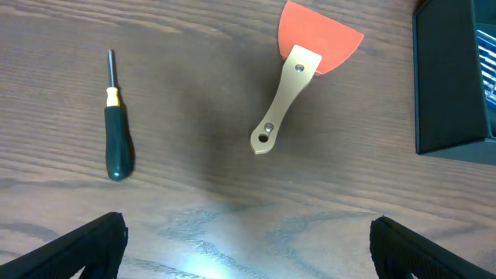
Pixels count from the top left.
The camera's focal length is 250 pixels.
**Question:** With the screwdriver located at (118, 152) as reference, answer right or left: where is the scraper located at (319, 43) in the image?
**Answer:** right

**Question:** Would the fingertips undershoot the scraper located at (319, 43) if the gripper advanced 14 cm? Write 1 for yes and 0 for no.
**Answer:** 1

**Question:** In the displayed image, does the scraper located at (319, 43) lie down or up relative to the screwdriver located at (118, 152)?
**Answer:** up

